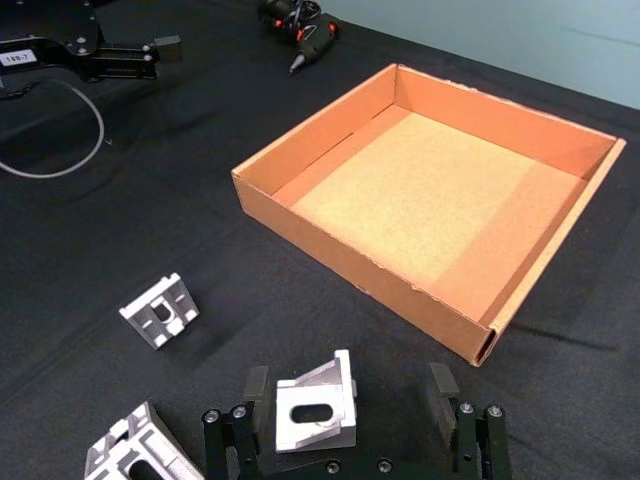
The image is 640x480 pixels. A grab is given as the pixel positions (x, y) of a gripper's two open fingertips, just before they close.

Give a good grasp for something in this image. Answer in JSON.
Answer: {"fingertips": [[127, 360], [210, 288]]}

